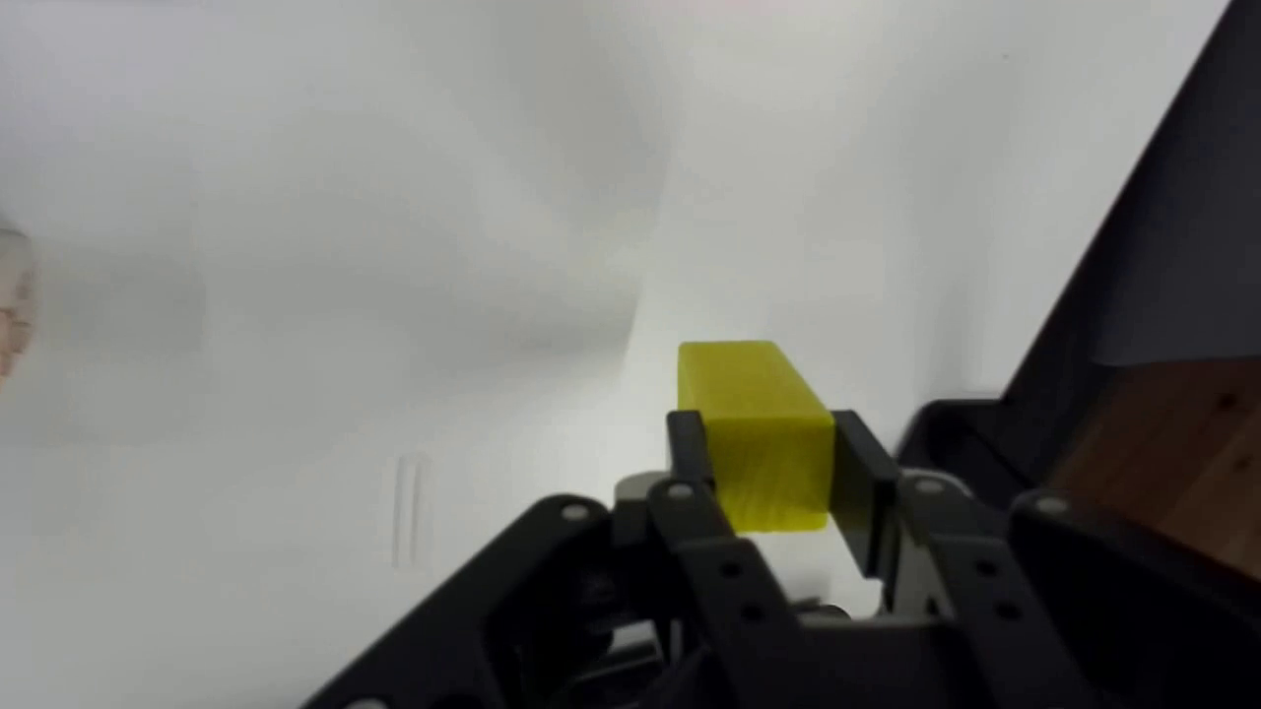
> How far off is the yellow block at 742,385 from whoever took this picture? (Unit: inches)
Its depth is about 6.7 inches.
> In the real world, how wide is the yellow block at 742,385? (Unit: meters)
About 0.027 meters, judging by the image.
